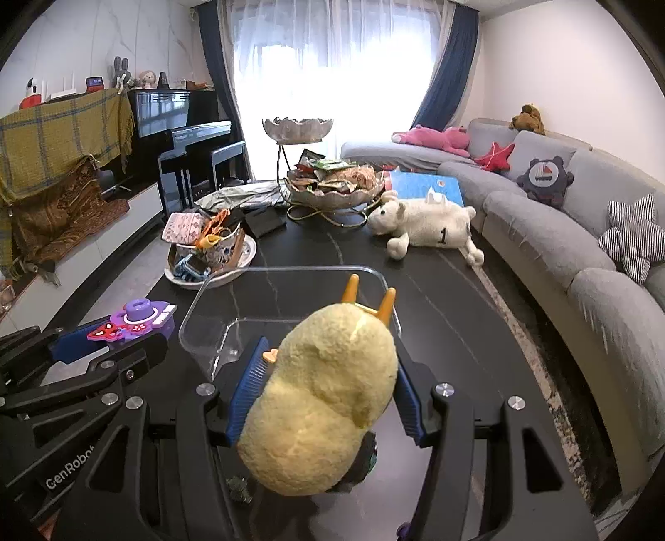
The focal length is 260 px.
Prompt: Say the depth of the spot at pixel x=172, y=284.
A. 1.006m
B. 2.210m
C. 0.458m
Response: C. 0.458m

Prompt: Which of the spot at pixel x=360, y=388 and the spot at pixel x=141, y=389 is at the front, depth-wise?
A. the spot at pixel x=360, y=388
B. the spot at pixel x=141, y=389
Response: A. the spot at pixel x=360, y=388

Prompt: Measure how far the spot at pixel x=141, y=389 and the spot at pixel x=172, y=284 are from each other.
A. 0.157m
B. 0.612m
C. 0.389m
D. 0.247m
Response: D. 0.247m

